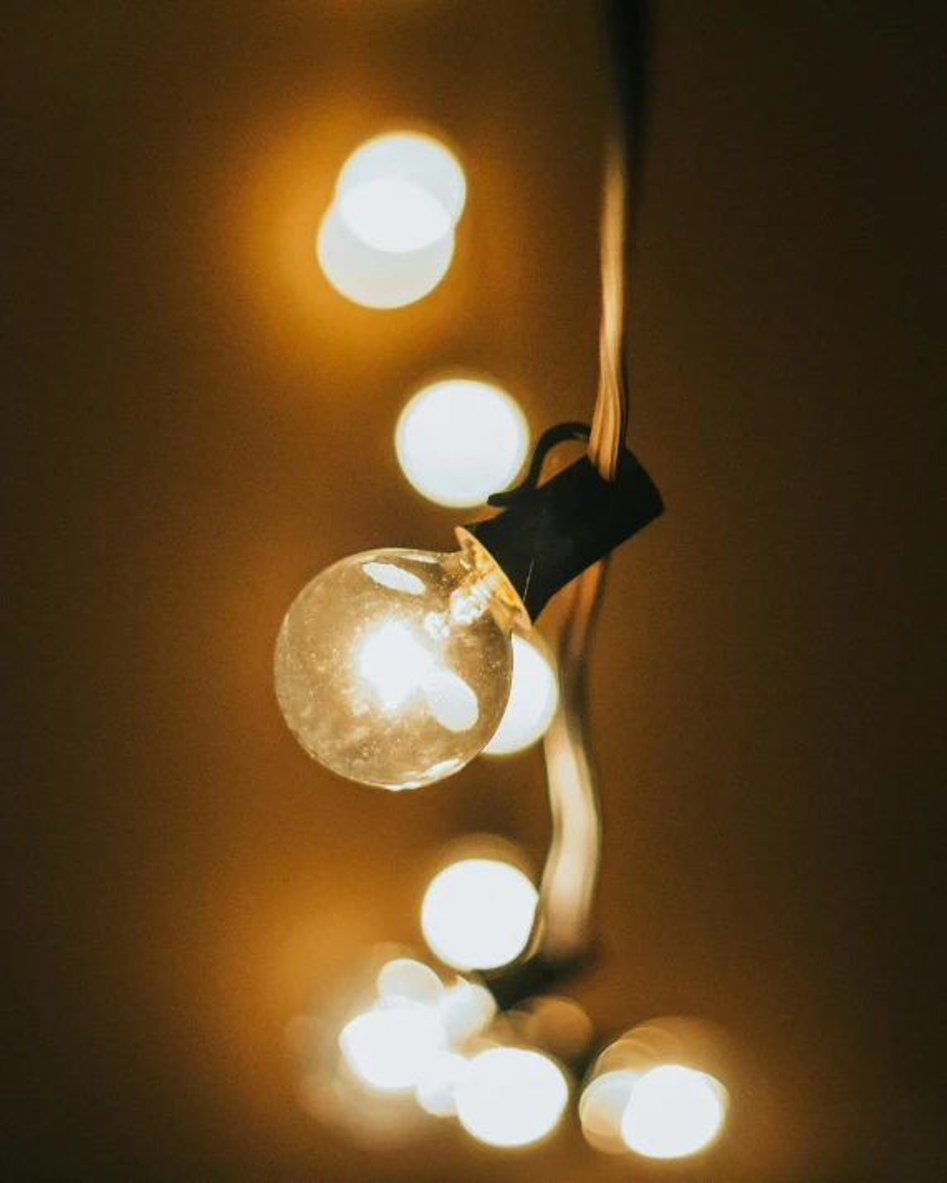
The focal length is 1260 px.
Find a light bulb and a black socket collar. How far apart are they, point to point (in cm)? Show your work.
Light bulb: at (398, 664), depth ~ 21.4 cm
Black socket collar: at (565, 520), depth ~ 20.8 cm
Gap across the image ~ 3.7 cm
Depth gap = 21.4 - 20.8 = 0.6 cm
Distance = sqrt(gap across the image**2 + depth gap**2) = sqrt(3.7**2 + 0.6**2) = 3.7 cm
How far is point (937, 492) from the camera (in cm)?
26.1
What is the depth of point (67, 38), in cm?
22.8
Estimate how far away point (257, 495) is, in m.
0.27
